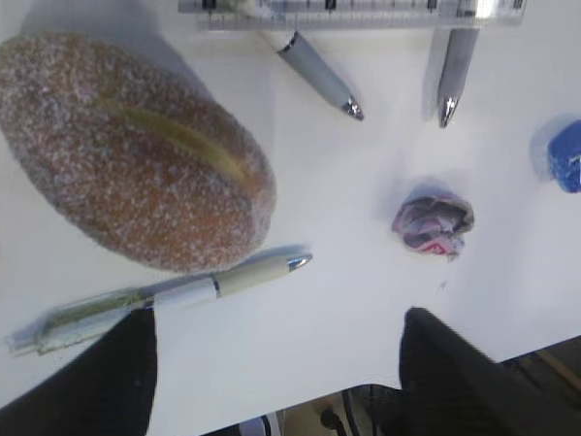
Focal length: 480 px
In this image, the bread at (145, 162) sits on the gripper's left.
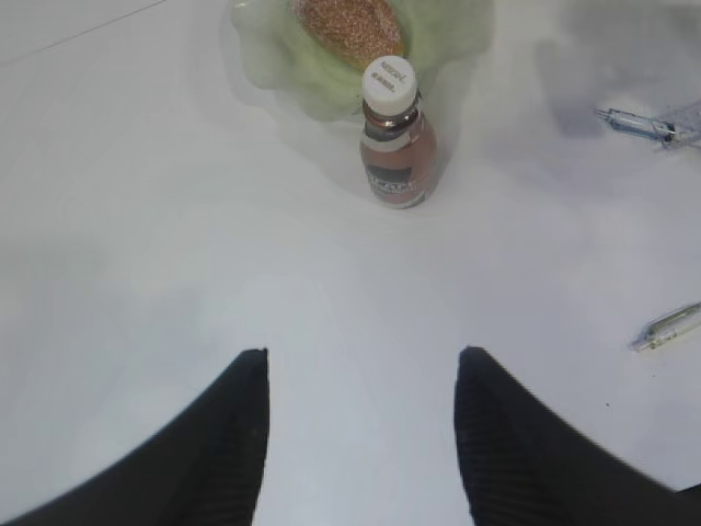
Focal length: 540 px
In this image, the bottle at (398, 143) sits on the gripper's right.
